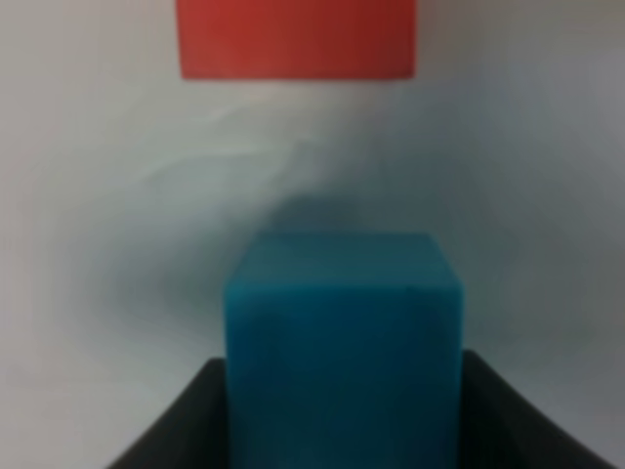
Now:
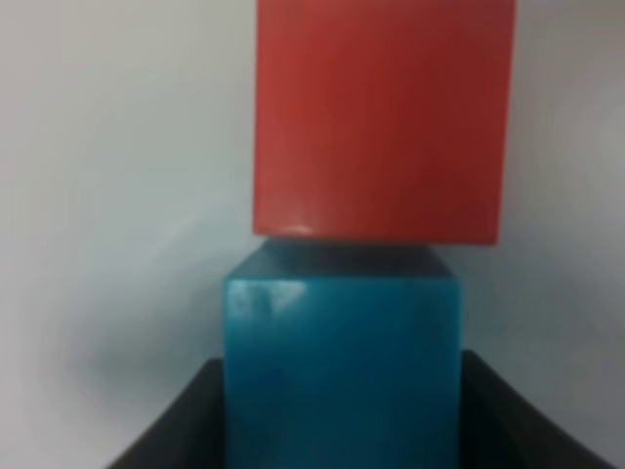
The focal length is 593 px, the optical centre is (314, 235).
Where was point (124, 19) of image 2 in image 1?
out of view
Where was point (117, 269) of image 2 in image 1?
[87, 156]
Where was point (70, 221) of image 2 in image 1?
[38, 112]
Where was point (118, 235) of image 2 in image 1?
[84, 124]
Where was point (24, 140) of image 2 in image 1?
out of view
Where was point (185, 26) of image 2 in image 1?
out of view
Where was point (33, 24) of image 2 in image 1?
out of view
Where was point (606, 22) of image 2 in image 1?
out of view
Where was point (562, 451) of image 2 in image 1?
on the gripper
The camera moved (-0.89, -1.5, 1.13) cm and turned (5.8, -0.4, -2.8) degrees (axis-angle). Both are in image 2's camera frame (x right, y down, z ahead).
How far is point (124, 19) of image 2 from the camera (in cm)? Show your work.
In image 1: out of view, so can't triangulate
Estimated depth ≈ 13.6 cm
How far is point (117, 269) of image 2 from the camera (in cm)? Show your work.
In image 1: (87, 156)
Lens distortion: small
Corrected for the turn = (87, 156) rotated by (-5.8, 0.4, 2.8) degrees = (96, 206)
Shift in y = 206 − 269 = -63 px
Pixels from centre = 206 − 235 = -29 px
Depth = (focal length × move down − pixels from centre × move ahead) / shift = (593 × (-1.5) − (-29) × 1.13) / (-63) = (-889.5 − (-32.77)) / (-63) = -856.73 / (-63) = 13.6 cm
